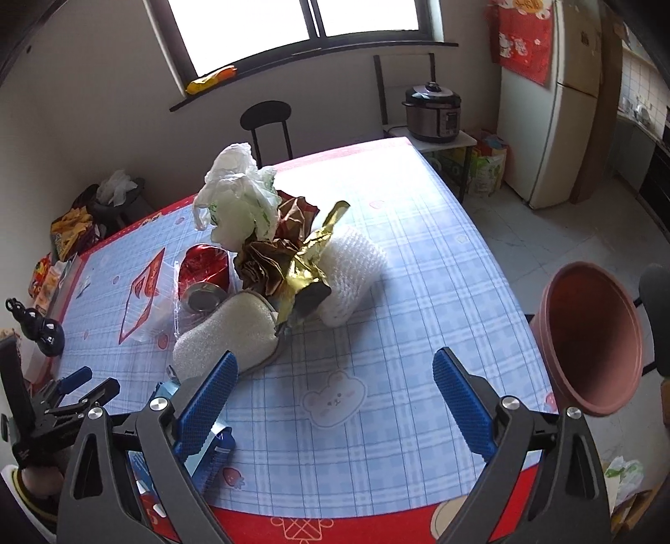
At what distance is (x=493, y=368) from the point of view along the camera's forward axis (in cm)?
22.5

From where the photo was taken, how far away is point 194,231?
18.85 inches

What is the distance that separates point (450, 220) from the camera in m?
0.353

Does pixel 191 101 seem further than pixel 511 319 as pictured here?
Yes

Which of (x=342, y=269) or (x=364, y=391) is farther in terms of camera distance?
(x=342, y=269)

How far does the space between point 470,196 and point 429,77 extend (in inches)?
30.81

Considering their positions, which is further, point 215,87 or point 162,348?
point 215,87

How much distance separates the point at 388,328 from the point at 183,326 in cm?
27.5

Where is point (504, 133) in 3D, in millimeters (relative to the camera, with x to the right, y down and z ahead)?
(1098, -930, 1188)

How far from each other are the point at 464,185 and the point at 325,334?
4.615 feet

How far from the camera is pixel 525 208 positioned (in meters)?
1.270

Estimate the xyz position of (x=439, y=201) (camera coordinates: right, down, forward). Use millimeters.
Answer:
(172, -125, 381)

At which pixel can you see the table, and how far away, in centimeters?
(419, 260), 32.5 centimeters

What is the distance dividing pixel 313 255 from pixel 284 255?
106 millimetres

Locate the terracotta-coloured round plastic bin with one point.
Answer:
(595,335)

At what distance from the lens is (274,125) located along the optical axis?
1135 millimetres

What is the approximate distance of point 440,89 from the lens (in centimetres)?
88.3

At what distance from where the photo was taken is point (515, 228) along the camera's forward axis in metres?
1.202

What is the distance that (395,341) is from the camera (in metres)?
0.271
